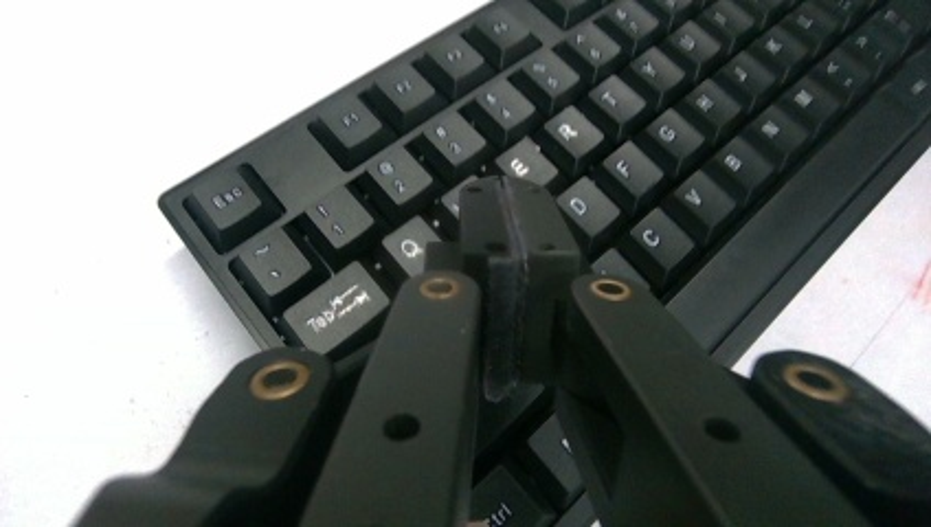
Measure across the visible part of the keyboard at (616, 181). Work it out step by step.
Actual size ≈ 21.5 cm
Edge pixels: (161, 197), (900, 172)
Size in pixels = √((900 − 161)² + (197 − 172)²) = 739 px
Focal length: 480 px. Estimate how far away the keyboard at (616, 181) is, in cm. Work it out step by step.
Depth = focal length × actual size ÷ size in pixels = 480 × 21.5 ÷ 739 = 14.0 cm
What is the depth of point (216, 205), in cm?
11.7
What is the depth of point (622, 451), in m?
0.06
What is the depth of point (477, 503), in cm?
9.9
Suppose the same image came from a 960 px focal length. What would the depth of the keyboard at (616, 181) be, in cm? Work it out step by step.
Depth = focal length × actual size ÷ size in pixels = 960 × 21.5 ÷ 739 = 27.9 cm
